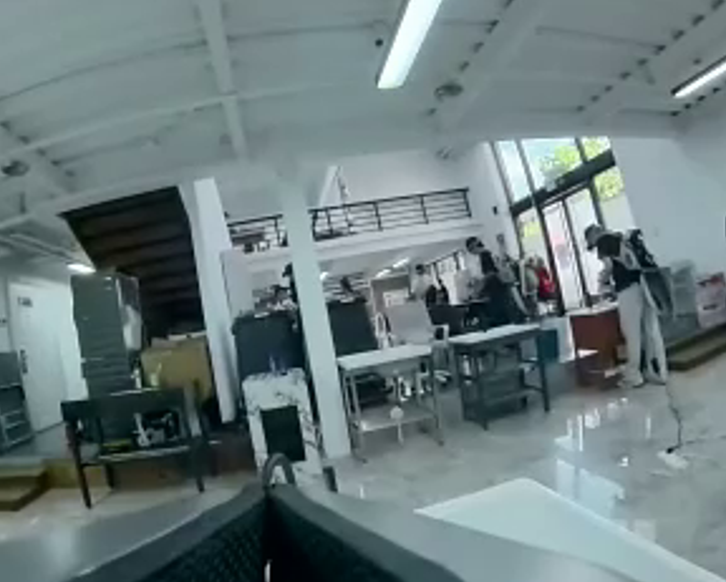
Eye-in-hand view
Question: How far is it from pixel (x=89, y=46) over to pixel (x=112, y=437), in metres?
Answer: Around 3.02 m, point to point.

Question: What's the straight distance from pixel (x=276, y=21) over to pixel (x=323, y=26), in metres?
Answer: Best guess: 0.31 m.

Question: Depth estimate for pixel (x=112, y=437), please. [metres]
Answer: 2.68 m.

Question: Compared with pixel (x=323, y=26), is pixel (x=124, y=333) closer to the camera?
Answer: No.

Question: How far does the camera sit from pixel (x=276, y=21), in metres?
Answer: The camera is 1.98 m from pixel (x=276, y=21).

